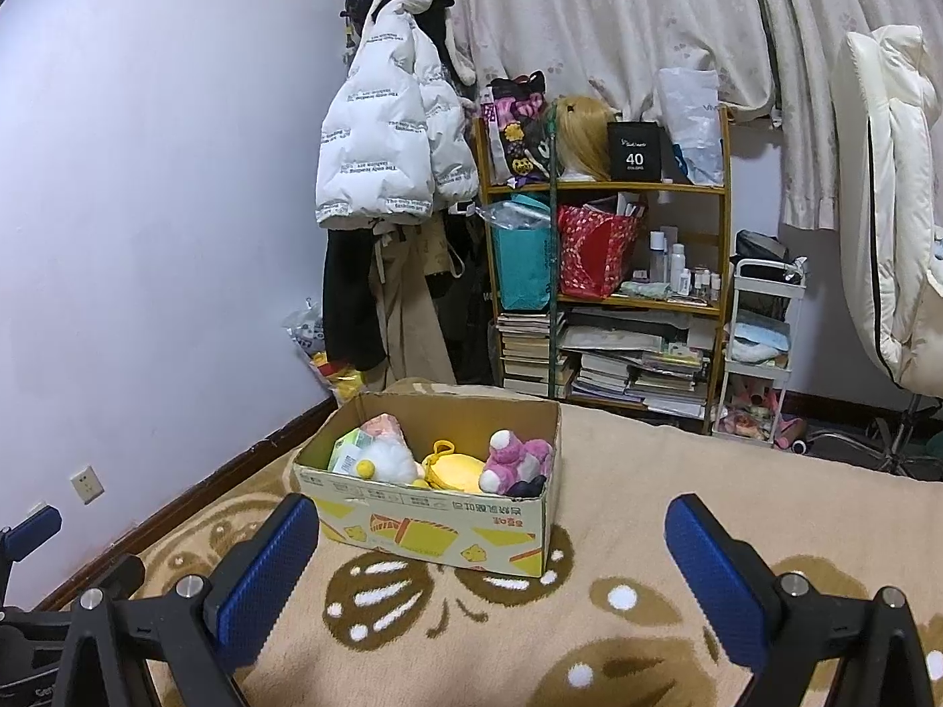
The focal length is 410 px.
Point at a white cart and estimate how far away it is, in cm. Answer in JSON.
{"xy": [793, 288], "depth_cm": 79.6}
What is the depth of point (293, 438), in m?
1.348
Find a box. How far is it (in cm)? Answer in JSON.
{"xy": [465, 530], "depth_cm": 33.9}
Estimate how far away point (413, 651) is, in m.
0.295
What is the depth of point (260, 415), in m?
1.229
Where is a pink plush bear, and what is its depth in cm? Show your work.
Position in the image: (514, 460)
Opposite edges: (488, 458), (548, 476)
Size in the image = √((548 − 488)² + (476 − 458)²) = 63 px
Physical size ≈ 6.2 cm
Distance from the camera = focal length × physical size ÷ size in the image = 410 × 6.2 ÷ 63 = 40.3 cm
